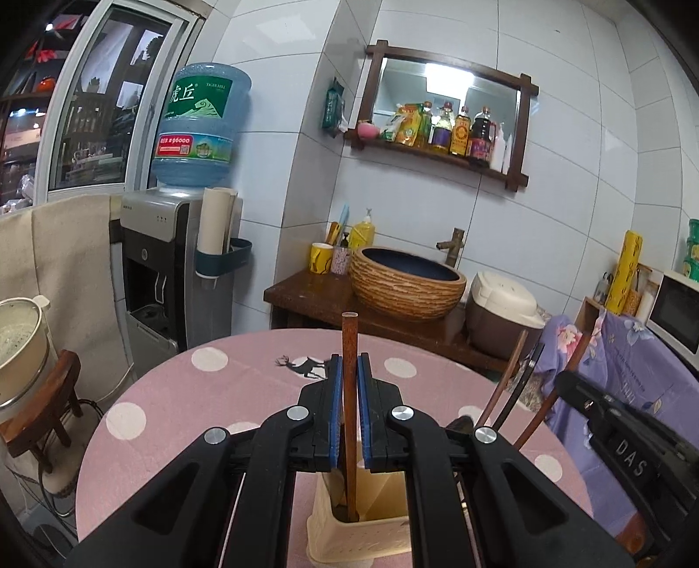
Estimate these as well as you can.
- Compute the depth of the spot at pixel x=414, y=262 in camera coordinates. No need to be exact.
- 99 cm
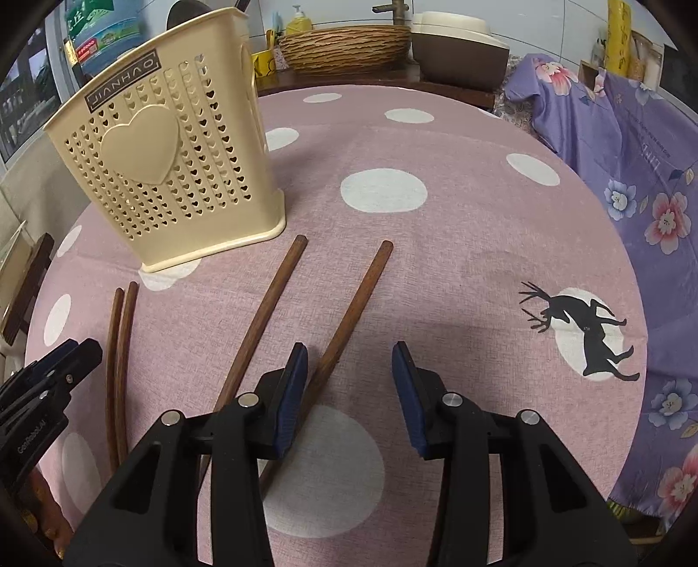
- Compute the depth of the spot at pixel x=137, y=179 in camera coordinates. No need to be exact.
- 12 cm
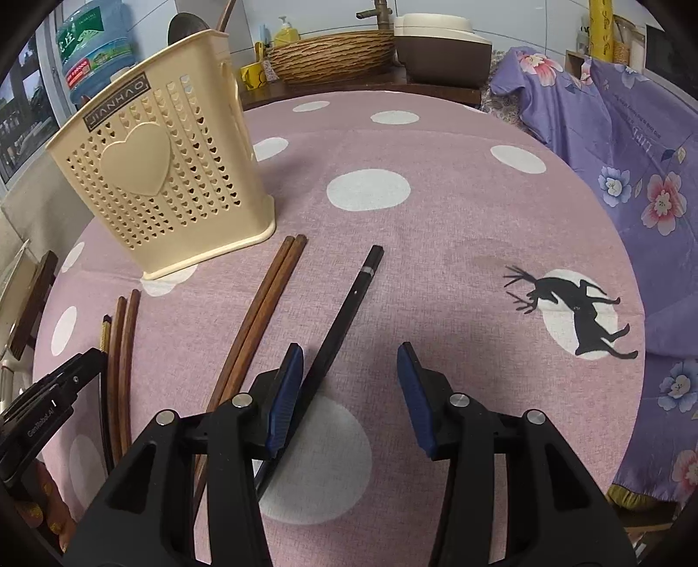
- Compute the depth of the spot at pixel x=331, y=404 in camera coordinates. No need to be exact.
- 12 cm
